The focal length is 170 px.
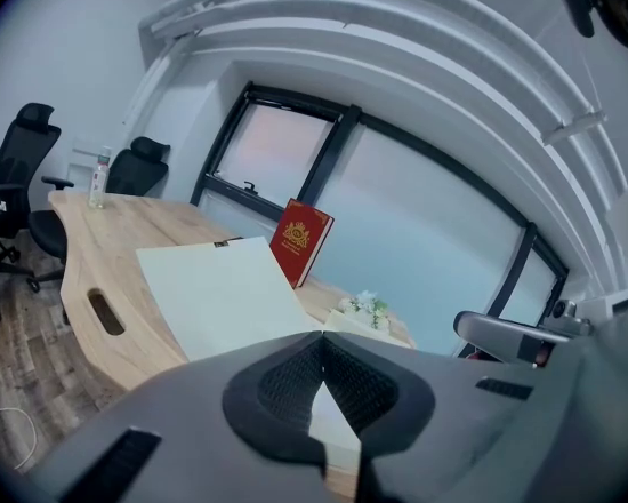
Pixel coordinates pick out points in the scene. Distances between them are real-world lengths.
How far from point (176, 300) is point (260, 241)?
0.278 metres

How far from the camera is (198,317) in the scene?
0.589 feet

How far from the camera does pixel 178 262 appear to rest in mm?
193

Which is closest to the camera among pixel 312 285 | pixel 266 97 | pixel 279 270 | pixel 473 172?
pixel 279 270

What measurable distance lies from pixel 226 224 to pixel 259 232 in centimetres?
30.2

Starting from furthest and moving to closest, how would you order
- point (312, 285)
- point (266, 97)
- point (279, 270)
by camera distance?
point (266, 97) > point (312, 285) > point (279, 270)

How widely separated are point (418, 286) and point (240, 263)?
1189 millimetres

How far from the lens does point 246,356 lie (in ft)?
0.238

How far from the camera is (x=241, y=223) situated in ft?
4.101

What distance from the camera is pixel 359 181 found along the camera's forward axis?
108.4 cm

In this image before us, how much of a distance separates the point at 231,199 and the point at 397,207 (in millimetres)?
1213

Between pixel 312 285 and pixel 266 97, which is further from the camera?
pixel 266 97

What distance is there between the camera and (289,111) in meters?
1.071

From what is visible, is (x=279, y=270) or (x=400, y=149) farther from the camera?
(x=400, y=149)

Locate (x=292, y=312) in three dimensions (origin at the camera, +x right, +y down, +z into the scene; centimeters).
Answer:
(-4.9, 14.1, 38.7)

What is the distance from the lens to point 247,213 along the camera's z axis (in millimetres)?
1231

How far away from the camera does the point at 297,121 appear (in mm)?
1077

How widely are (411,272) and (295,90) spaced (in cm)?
156.9

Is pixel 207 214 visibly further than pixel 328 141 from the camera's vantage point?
Yes

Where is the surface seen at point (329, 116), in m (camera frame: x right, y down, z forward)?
(0.098, -0.921, 0.990)

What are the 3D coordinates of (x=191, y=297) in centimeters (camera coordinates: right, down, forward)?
(-15.0, 5.7, 18.5)

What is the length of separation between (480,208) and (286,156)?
1474mm

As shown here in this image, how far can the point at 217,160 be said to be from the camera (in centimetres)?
118.8
